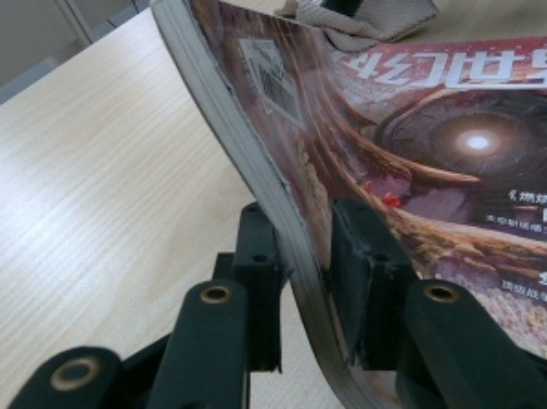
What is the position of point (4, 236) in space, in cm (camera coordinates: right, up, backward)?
(-18.2, -2.2, -26.6)

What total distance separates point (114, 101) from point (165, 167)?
5.16 inches

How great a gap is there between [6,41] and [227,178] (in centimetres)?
157.7

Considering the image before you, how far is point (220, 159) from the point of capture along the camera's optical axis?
0.26m

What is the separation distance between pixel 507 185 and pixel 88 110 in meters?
0.34

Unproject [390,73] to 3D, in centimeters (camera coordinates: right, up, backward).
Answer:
(7.9, 8.9, -26.9)

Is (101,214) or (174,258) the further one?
(101,214)

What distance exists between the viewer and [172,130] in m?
0.30

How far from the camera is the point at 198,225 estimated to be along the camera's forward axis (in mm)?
224

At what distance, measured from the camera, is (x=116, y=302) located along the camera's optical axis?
0.20 metres

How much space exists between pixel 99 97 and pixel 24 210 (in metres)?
0.14

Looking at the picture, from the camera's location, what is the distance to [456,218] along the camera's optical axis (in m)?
0.18

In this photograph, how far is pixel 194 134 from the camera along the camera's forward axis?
289mm

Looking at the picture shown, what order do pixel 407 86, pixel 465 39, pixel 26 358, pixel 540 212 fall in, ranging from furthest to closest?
pixel 465 39 → pixel 407 86 → pixel 26 358 → pixel 540 212

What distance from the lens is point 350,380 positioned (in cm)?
9.2

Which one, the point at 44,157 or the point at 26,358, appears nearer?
the point at 26,358

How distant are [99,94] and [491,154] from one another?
336 mm

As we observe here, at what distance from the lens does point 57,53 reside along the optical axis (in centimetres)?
153.0

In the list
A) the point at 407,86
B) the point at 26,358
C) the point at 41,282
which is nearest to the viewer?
the point at 26,358

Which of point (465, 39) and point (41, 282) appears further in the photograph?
point (465, 39)

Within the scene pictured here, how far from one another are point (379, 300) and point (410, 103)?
19.5cm

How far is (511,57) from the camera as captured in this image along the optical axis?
0.25 metres

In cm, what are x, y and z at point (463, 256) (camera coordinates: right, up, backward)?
(8.0, -2.2, -16.7)
